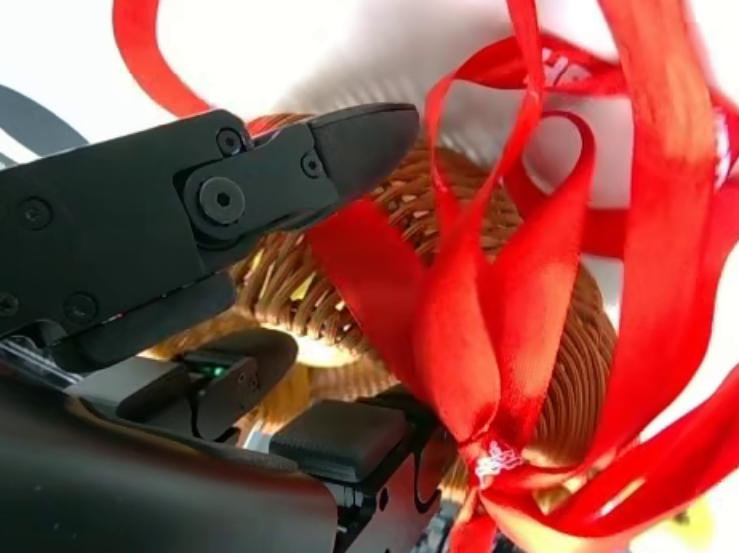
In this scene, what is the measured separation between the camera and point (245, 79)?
23.4cm

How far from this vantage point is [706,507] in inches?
15.68

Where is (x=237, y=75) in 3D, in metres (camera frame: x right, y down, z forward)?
(-0.049, -0.074, 0.234)

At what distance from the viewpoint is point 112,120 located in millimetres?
314

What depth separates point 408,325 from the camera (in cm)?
13.4

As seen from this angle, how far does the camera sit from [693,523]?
392 millimetres

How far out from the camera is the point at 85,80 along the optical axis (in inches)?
11.39

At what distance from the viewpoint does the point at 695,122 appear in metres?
0.14

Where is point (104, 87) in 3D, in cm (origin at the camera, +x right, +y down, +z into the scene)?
(-12.1, -8.7, 28.7)

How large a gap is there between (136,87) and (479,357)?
212mm

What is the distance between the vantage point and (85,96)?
0.993 feet

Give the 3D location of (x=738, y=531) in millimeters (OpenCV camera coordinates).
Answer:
(259, 179, 441)

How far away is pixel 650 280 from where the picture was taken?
0.14 meters
